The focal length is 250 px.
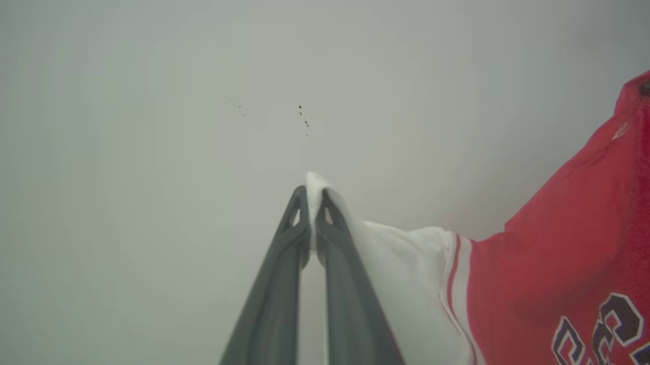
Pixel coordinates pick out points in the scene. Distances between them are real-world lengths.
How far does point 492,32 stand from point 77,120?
62.3 centimetres

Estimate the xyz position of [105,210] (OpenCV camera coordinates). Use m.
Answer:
(-0.291, 0.048, 0.317)

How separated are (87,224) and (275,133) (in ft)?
0.911

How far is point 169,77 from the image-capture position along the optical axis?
0.339m

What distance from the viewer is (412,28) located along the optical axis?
0.373 m

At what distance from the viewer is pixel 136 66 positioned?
33.5 centimetres

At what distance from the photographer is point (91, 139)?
1.065ft

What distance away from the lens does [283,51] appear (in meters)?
0.355

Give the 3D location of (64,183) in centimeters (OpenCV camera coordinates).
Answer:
(-35.8, 1.3, 32.2)

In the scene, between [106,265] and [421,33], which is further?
[421,33]

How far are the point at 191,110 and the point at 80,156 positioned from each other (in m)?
0.163

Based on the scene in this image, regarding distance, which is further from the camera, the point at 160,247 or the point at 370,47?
the point at 370,47

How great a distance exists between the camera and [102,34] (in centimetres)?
33.1

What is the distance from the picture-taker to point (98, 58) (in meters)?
0.331

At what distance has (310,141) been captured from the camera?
1.177 ft

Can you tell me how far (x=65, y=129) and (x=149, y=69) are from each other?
0.143 metres

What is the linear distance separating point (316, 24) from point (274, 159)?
21.1 centimetres

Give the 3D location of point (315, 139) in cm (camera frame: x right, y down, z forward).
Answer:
(-1.4, -5.1, 35.9)

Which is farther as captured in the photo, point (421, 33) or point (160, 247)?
point (421, 33)

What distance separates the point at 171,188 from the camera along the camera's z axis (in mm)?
329

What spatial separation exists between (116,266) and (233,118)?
0.811 feet
